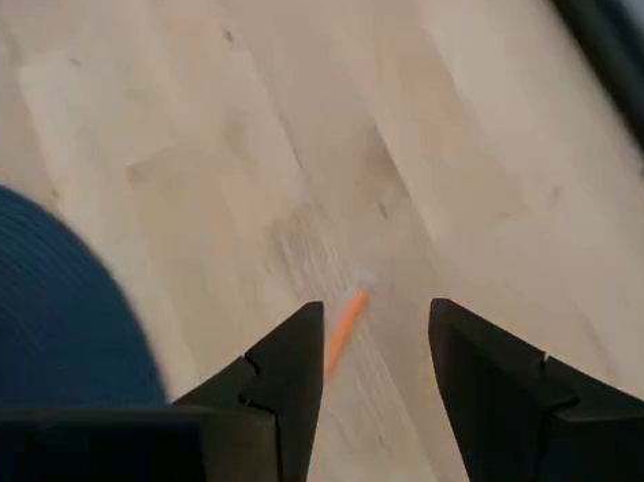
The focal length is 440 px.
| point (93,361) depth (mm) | 240 |
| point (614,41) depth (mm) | 206 |
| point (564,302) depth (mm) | 205 |
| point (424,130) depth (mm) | 230 |
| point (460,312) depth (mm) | 95 |
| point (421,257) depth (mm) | 220 |
